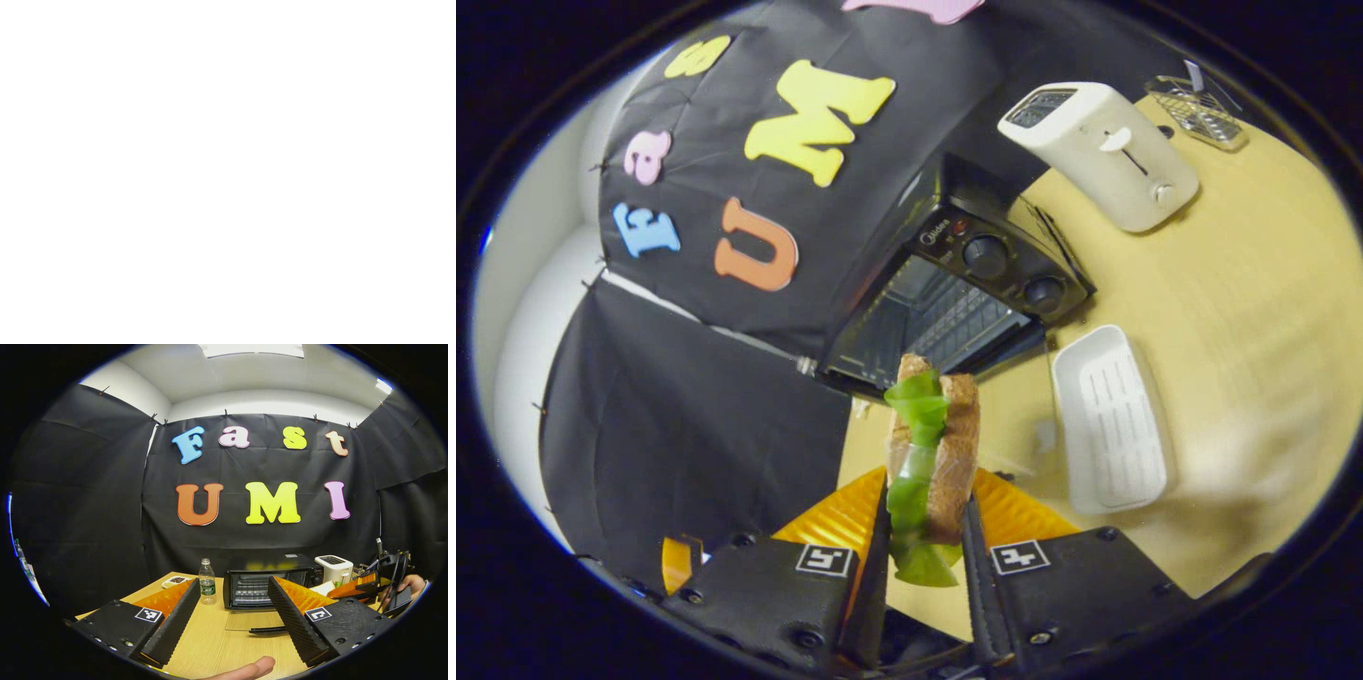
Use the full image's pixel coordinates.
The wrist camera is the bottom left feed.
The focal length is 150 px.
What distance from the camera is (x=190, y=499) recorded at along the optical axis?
0.917 m

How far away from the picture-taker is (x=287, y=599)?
89mm

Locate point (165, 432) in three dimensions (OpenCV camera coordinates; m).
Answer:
(-0.493, -0.742, 1.001)

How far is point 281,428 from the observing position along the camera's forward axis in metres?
0.944

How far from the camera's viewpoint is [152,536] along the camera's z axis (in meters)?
0.898

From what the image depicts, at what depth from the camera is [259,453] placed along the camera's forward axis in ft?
3.059

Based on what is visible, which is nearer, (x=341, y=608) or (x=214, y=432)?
(x=341, y=608)

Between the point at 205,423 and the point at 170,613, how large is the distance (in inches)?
50.76

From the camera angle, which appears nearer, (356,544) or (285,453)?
(356,544)

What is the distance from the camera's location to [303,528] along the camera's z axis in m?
0.799

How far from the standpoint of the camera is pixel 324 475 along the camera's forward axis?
837 mm

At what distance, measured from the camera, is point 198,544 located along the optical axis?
34.00 inches

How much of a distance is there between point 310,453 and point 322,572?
0.964m

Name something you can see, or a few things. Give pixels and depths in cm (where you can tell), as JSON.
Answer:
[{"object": "water bottle", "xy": [206, 582]}, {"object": "small dish", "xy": [176, 582]}, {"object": "black electric oven", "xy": [251, 588], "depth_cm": 50.0}]

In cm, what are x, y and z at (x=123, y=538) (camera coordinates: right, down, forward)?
(-59.7, 16.6, 71.8)

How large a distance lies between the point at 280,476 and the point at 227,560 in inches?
27.07

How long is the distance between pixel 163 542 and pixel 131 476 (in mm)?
529

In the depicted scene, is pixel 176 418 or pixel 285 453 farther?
pixel 176 418
